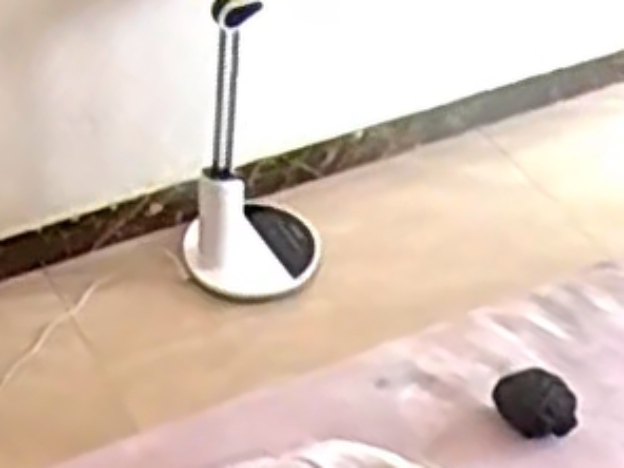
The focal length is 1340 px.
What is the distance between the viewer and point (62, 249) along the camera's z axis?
73.17 inches

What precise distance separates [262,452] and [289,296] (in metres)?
0.732

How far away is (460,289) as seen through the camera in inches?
74.92

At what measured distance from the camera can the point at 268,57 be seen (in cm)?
173.9

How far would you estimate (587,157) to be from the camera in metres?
2.068

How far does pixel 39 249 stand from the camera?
1.841m

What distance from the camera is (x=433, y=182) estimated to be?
2.056 meters

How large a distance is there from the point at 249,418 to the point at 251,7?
2.100 feet

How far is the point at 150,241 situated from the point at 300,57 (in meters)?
0.336

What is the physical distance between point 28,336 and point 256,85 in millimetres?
451

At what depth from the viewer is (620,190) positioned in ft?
6.634

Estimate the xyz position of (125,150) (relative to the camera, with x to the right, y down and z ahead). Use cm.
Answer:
(-26.8, -12.0, 193.4)

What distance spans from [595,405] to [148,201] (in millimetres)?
858

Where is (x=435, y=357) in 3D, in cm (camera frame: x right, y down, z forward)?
(11.6, 11.6, 126.1)

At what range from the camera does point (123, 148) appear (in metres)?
1.931

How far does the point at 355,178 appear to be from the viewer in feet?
6.762

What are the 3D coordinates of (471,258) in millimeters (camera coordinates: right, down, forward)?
(231, 35, 1939)
